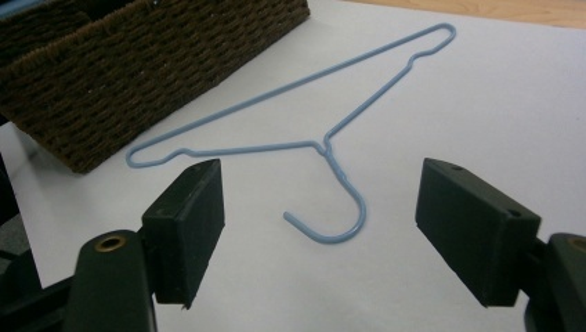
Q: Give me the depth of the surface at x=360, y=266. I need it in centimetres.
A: Close to 19.7 cm.
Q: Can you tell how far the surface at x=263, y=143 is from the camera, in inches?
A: It's 11.7 in away.
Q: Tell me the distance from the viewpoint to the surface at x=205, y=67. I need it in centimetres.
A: Around 36.8 cm.
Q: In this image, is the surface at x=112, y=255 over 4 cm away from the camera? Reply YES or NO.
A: YES.
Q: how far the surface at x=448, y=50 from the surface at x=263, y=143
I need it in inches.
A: 8.7 in or so.
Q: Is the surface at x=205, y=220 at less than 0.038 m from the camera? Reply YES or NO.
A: NO.
